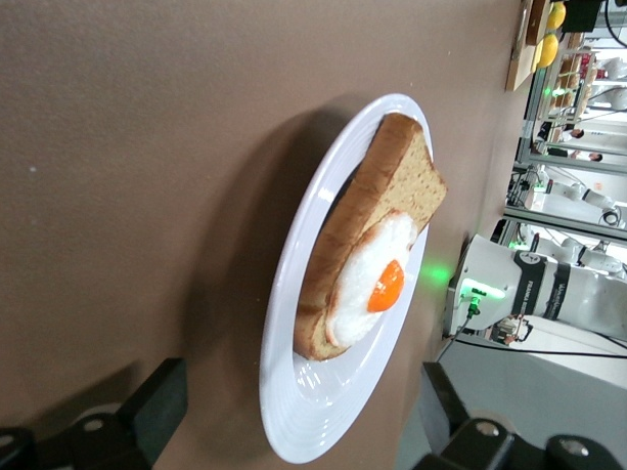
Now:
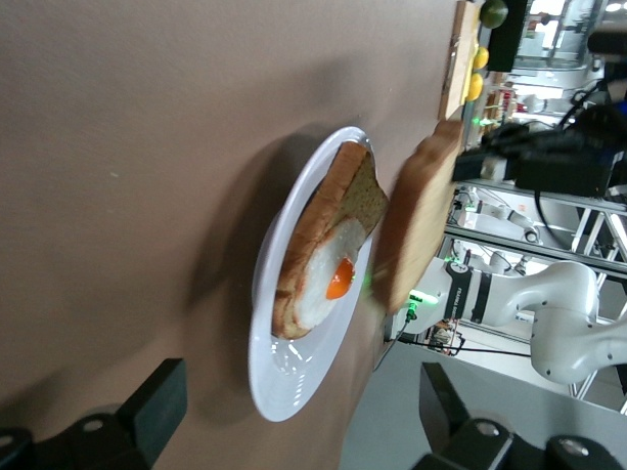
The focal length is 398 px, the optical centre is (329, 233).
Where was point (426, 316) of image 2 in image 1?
[490, 312]
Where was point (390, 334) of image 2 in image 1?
[449, 329]
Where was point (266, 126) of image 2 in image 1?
[282, 97]
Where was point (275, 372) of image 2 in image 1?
[302, 403]
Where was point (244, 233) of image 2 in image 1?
[260, 236]
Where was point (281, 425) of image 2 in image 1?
hidden
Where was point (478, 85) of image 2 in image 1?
[552, 48]
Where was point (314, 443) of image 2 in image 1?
[363, 454]
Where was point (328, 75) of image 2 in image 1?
[369, 31]
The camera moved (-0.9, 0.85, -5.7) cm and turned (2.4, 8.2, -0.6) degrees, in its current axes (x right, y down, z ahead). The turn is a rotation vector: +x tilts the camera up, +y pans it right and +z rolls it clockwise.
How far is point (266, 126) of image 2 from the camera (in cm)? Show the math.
Same point in image 1: (282, 97)
Lens distortion: small
Corrected for the turn = (282, 97) rotated by (-2.4, -8.2, 0.6) degrees = (225, 111)
Parallax in x = 225 - 266 = -41 px
Pixels from centre = 225 - 329 = -104 px
Depth = (focal length × move right - pixels from centre × move ahead) / parallax = (398 × (-0.9) - (-104) × (-5.7)) / (-41) = (-358.2 - 592.8) / (-41) = -951 / (-41) = 23.2 cm
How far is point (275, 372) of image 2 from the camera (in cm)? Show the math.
Same point in image 1: (302, 403)
Lens distortion: small
Corrected for the turn = (302, 403) rotated by (-2.4, -8.2, 0.6) degrees = (241, 426)
Parallax in y = 426 - 372 = 54 px
Pixels from centre = 426 - 233 = 193 px
Depth = (focal length × move down - pixels from centre × move ahead) / parallax = (398 × 0.85 - 193 × (-5.7)) / 54 = (338.3 - (-1100.1)) / 54 = 1438.4 / 54 = 26.6 cm
